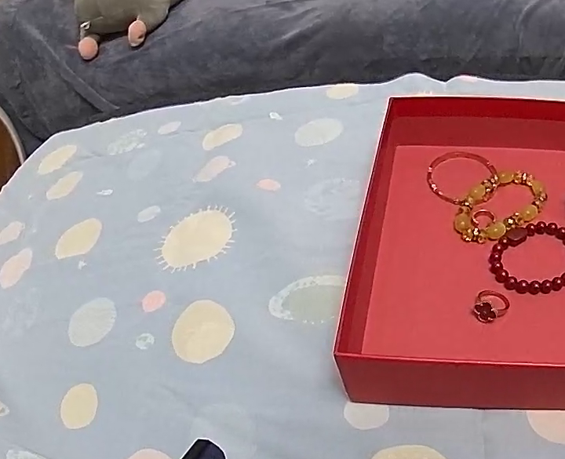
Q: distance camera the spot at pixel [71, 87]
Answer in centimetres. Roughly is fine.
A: 106 cm
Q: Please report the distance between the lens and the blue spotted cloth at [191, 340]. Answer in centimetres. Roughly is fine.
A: 31 cm
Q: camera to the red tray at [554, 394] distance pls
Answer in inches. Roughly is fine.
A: 8 in
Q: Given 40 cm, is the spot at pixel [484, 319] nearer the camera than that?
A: yes
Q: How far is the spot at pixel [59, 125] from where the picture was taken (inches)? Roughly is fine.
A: 44 in
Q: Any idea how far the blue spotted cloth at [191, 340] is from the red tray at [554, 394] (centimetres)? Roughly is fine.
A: 22 cm
